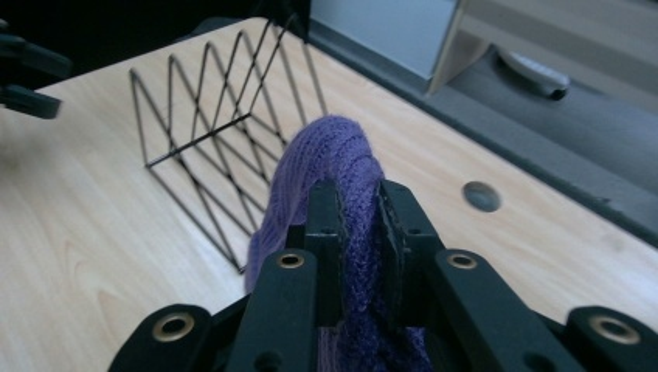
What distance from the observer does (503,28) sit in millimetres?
1222

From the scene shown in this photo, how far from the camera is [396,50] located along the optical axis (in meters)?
1.558

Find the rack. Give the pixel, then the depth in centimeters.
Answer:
[210,140], 44.7 centimeters

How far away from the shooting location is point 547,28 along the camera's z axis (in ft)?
3.716

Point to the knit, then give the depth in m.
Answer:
(334,155), 0.120 m

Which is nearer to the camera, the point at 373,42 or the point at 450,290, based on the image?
the point at 450,290

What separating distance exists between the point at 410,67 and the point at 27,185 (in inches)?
58.53

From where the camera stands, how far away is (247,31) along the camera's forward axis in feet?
2.095

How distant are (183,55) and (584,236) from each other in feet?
2.111

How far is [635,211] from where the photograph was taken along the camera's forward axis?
121.1 centimetres

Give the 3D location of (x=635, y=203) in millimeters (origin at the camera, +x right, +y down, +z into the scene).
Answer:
(1133, 67, 1236)

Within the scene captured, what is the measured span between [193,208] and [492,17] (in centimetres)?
130.3

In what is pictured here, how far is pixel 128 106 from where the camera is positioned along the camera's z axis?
47.9 centimetres

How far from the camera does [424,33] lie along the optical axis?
141.9 centimetres

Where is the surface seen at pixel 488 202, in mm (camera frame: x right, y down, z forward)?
(199, 21, 419)

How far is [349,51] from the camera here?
68.59 inches

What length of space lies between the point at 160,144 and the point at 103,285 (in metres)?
0.192

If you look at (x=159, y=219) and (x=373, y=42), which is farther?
(x=373, y=42)

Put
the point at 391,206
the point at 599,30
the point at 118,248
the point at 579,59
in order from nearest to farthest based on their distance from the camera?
1. the point at 391,206
2. the point at 118,248
3. the point at 599,30
4. the point at 579,59
